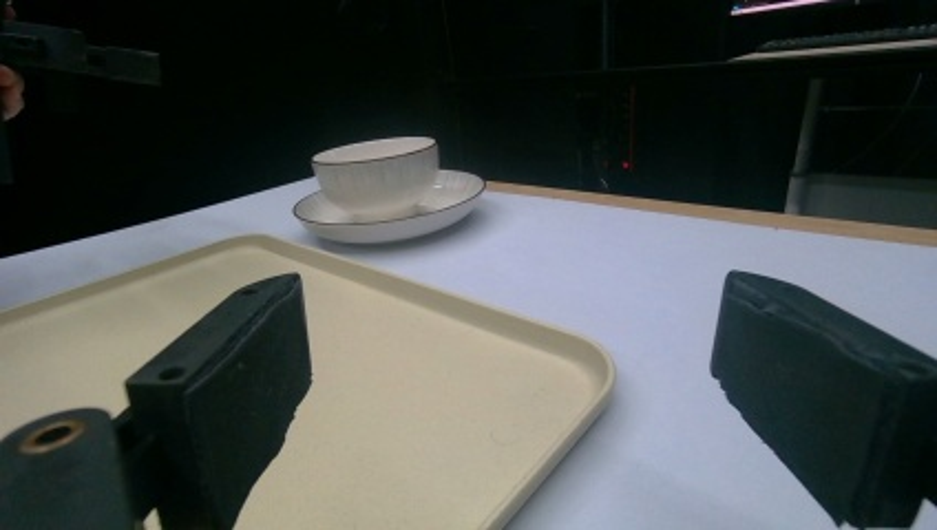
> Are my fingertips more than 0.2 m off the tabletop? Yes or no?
No.
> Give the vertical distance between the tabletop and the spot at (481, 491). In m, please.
0.000
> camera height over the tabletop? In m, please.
0.141
